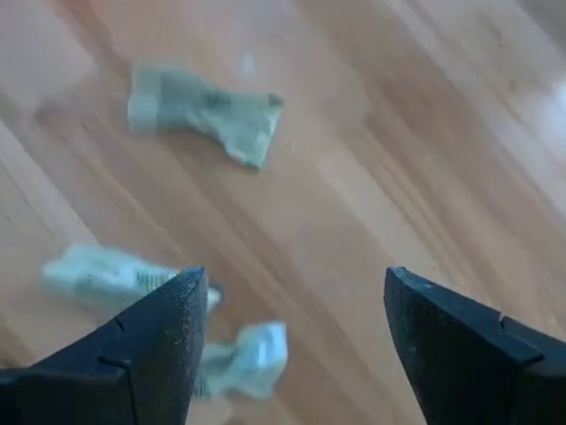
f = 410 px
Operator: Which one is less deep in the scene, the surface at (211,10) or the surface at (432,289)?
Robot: surface at (432,289)
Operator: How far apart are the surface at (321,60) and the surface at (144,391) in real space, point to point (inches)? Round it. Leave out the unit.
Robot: 6
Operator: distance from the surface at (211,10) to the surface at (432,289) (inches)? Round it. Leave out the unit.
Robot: 6
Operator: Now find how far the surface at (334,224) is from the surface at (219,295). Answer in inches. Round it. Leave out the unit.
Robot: 2
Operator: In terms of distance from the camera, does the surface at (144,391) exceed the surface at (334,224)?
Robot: Nope.
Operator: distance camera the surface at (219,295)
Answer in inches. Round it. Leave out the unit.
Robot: 6
